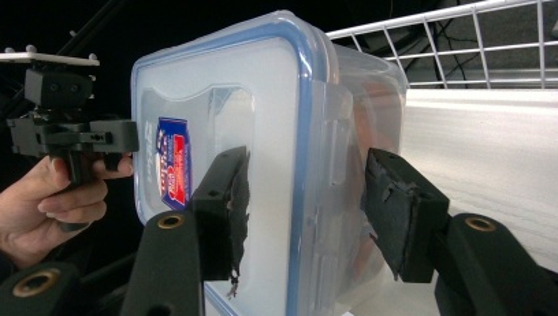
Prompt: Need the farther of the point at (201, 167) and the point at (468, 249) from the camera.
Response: the point at (201, 167)

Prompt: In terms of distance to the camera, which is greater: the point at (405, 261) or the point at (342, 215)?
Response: the point at (342, 215)

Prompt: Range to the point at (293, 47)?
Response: 8.7 cm

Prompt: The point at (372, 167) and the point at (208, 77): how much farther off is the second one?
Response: 5.5 cm

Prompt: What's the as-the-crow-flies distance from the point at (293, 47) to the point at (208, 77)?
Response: 7.9 cm

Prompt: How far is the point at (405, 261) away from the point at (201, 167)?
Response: 12.1 cm

